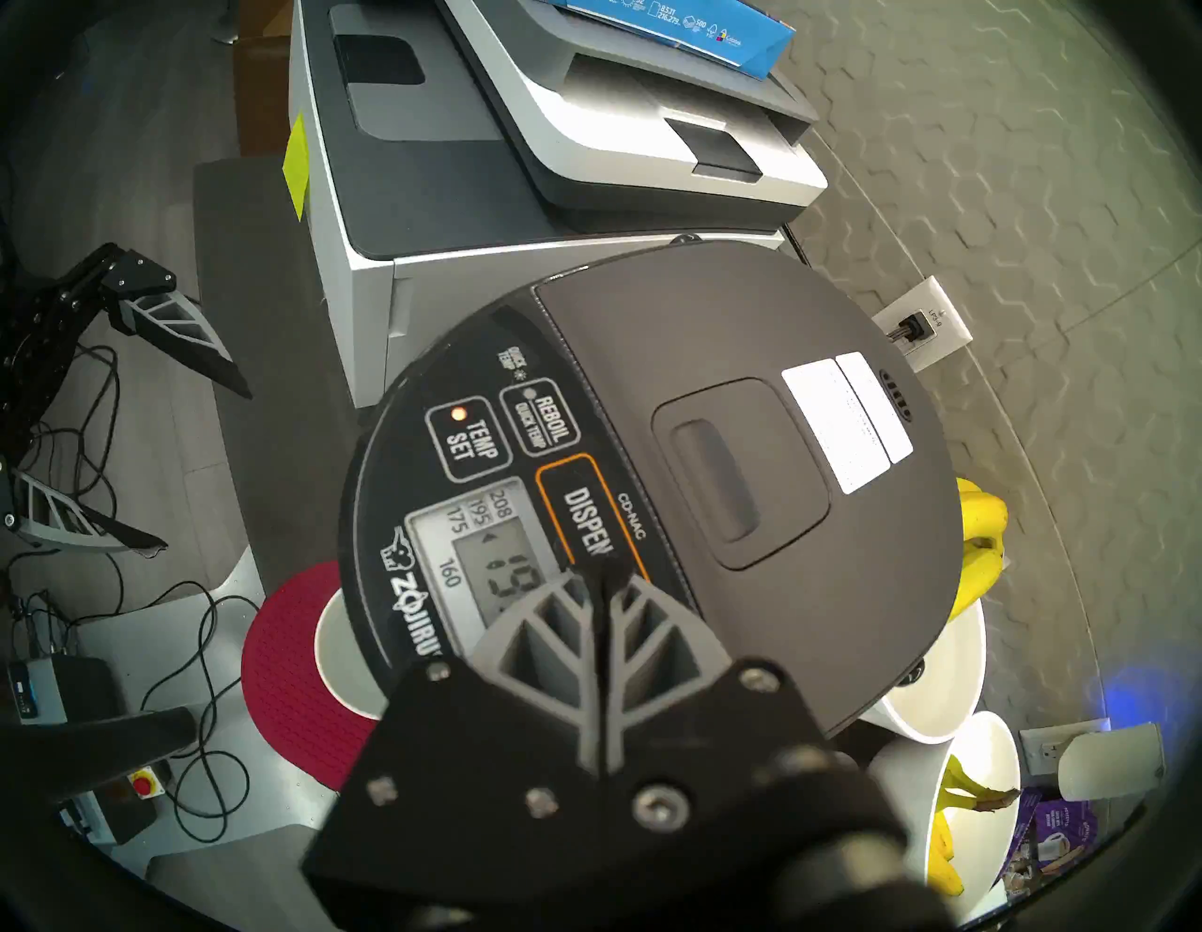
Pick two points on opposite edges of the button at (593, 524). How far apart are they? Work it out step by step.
Physical size ≈ 1.8 cm
Edges: (561, 539), (619, 513)
Size in pixels = √((619 − 561)² + (539 − 513)²) = 64 px
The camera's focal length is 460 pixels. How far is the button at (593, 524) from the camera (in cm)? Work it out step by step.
Depth = focal length × physical size ÷ size in pixels = 460 × 1.8 ÷ 64 = 12.9 cm
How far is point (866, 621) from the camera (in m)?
0.153
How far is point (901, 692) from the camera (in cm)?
40.2
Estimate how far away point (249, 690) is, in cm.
31.1
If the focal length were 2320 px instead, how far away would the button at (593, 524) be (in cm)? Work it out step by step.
Depth = focal length × physical size ÷ size in pixels = 2320 × 1.8 ÷ 64 = 65.2 cm
